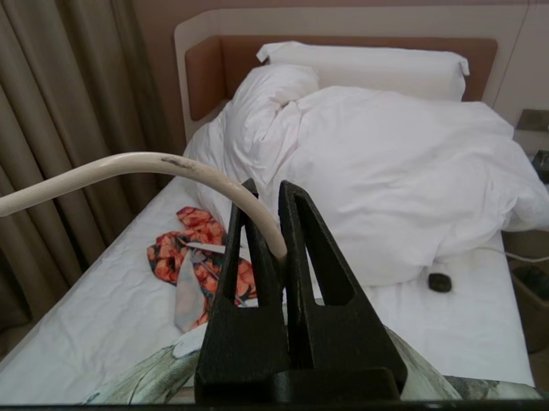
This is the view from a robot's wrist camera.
Is the point at (66, 147) at a shallower depth than the point at (156, 130)? yes
Along the viewing direction, how far away is the point at (365, 184)? A rough figure will do. 98 cm
So how far away from us is the point at (481, 282) in this picture? A rough figure will do. 106 cm
Is the point at (108, 278) further away from the camera than the point at (402, 71)? no
